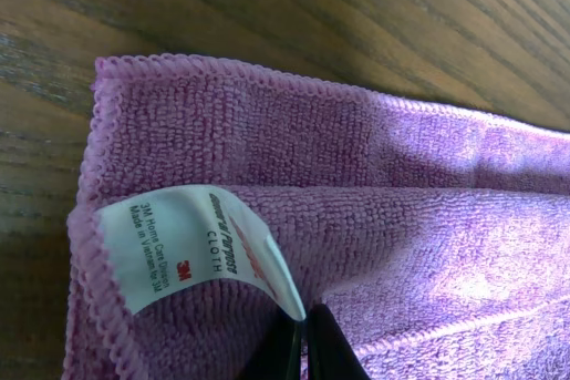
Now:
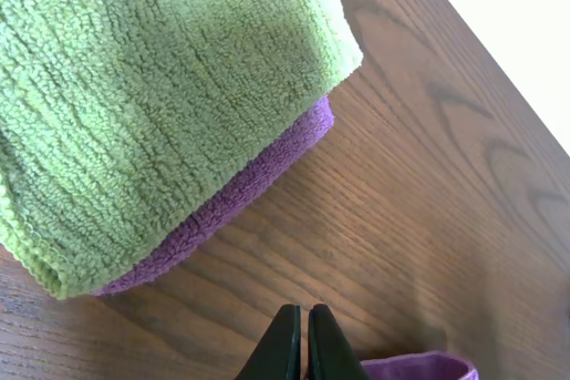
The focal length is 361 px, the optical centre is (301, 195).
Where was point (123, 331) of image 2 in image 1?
out of view
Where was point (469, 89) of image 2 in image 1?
out of view
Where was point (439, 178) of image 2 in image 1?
out of view
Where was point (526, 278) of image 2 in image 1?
out of view
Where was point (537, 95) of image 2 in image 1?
out of view
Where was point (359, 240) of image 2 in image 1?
out of view
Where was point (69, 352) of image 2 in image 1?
out of view
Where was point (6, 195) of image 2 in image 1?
moved
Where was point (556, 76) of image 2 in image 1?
out of view
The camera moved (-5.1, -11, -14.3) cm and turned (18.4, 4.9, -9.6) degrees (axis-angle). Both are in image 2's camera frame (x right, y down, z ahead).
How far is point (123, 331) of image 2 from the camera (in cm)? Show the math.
Match in image 1: out of view, so can't triangulate
Estimated depth ≈ 16.1 cm
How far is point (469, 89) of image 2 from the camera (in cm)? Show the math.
Match in image 1: out of view, so can't triangulate
Estimated depth ≈ 34.7 cm
